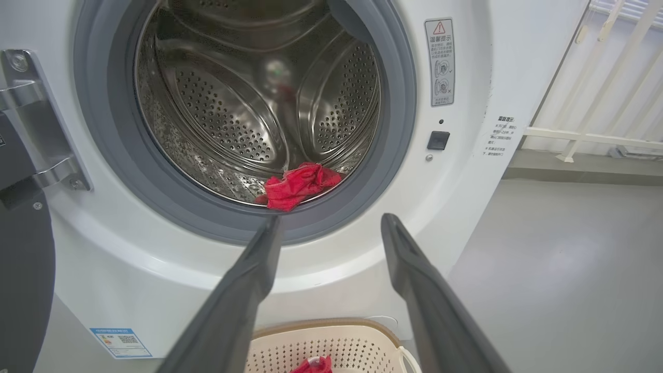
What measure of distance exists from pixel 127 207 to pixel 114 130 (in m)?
0.093

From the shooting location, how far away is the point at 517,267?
74.3 centimetres

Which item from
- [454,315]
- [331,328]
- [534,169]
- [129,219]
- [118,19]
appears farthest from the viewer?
[534,169]

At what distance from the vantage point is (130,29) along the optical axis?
21.2cm

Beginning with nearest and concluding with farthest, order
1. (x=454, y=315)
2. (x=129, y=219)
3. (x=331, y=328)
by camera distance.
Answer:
(x=454, y=315) → (x=129, y=219) → (x=331, y=328)

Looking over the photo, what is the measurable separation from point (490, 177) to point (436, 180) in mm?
63

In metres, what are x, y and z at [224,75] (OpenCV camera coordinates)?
(-0.233, -0.231, 0.544)

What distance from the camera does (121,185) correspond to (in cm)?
26.4

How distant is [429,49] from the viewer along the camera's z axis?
0.233 meters

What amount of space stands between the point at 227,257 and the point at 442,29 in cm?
36.1

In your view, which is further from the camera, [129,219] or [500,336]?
[500,336]

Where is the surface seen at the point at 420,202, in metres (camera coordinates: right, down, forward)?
(0.118, 0.028, 0.331)

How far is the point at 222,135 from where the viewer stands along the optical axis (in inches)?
24.08

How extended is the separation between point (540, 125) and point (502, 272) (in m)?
0.981

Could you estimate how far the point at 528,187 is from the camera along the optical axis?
3.797 feet

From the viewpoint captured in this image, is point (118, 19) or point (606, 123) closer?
point (118, 19)

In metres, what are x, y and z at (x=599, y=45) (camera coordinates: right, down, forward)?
(1.231, -0.625, 1.069)

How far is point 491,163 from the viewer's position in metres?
0.293

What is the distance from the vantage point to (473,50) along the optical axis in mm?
233

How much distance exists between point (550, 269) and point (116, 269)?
104.5 centimetres

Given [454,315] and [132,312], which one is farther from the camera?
[132,312]

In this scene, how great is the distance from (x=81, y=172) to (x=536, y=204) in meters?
1.382

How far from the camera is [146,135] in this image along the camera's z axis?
0.952 ft
